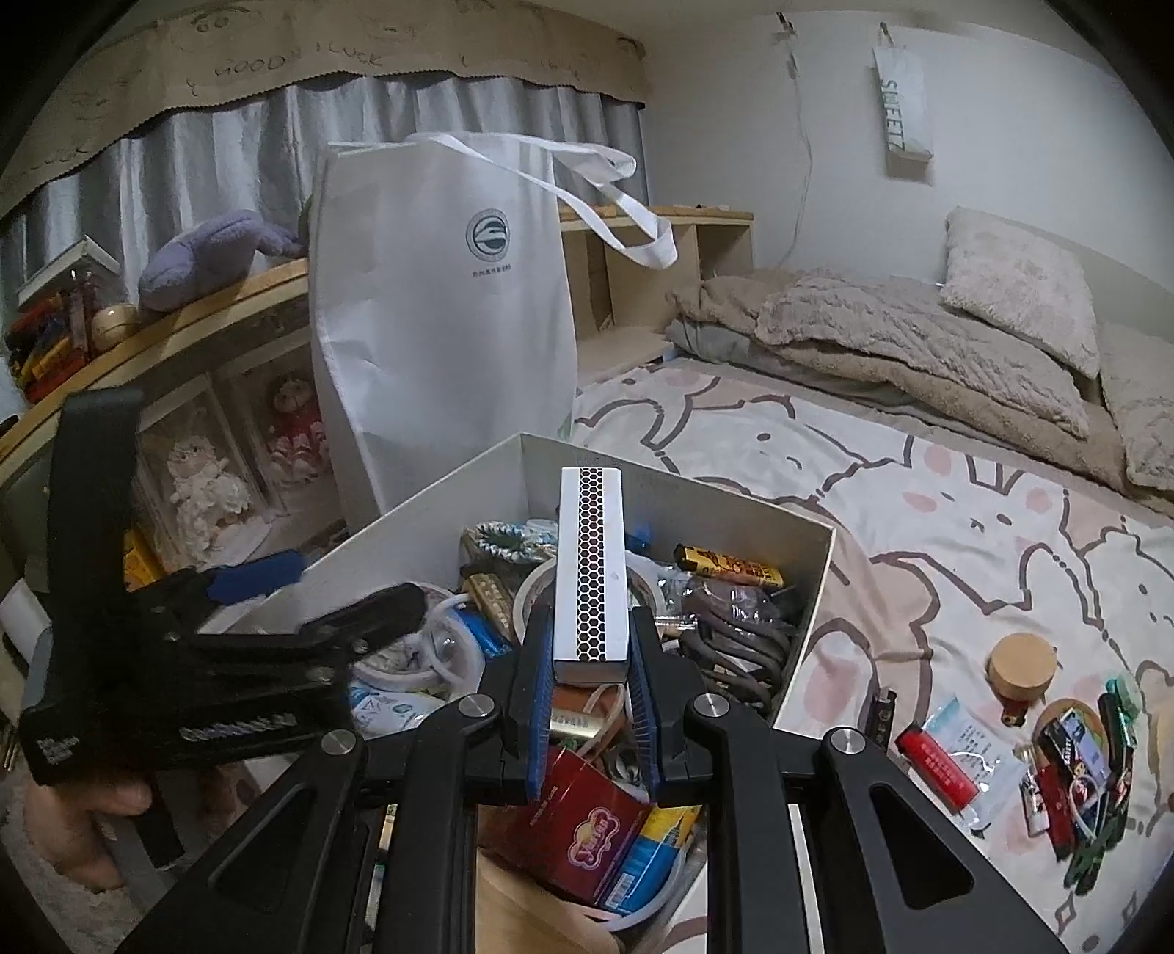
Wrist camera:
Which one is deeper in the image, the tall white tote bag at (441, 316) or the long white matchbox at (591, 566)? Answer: The tall white tote bag.
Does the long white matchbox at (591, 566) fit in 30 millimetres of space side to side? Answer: Yes.
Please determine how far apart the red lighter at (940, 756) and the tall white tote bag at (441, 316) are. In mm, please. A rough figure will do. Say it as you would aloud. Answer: Four hundred eighty-one millimetres.
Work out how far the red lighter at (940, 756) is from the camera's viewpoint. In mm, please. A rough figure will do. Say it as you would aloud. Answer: One hundred ninety-nine millimetres.
